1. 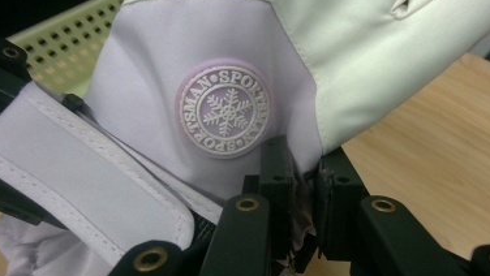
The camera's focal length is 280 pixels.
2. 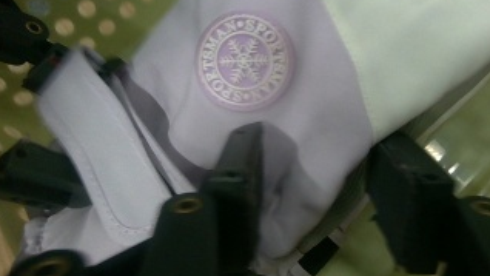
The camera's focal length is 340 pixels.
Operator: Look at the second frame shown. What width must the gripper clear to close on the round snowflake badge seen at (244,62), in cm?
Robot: Around 2.6 cm.
